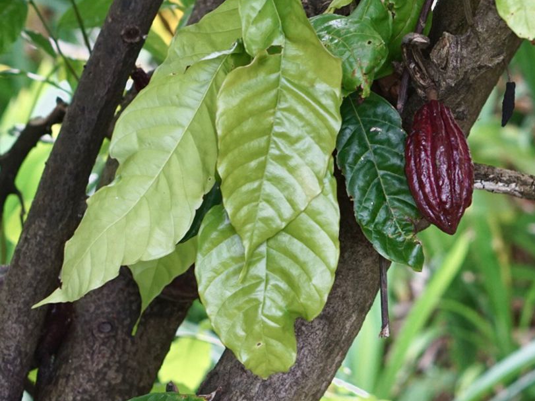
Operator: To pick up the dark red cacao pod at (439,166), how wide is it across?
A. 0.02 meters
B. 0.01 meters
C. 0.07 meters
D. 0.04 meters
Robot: C
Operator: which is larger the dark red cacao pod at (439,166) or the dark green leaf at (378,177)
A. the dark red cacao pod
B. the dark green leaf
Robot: B
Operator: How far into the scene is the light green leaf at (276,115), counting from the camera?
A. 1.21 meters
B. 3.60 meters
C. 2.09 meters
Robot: A
